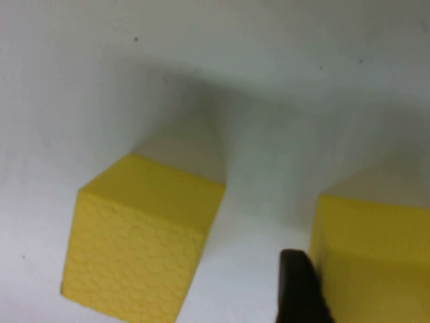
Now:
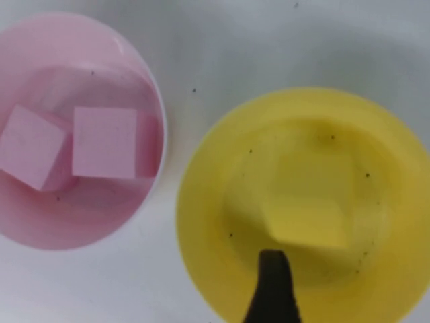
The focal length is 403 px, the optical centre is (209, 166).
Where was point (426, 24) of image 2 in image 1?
out of view
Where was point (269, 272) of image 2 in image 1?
on the gripper
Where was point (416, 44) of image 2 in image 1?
out of view
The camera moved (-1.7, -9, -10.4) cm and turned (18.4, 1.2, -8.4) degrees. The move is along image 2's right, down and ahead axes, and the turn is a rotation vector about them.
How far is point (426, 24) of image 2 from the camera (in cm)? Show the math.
In image 1: out of view, so can't triangulate
Depth by eye ~ 22.2 cm
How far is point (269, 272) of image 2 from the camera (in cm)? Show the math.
In image 1: it moves with the camera, so can't triangulate
Depth by eye ~ 9.8 cm
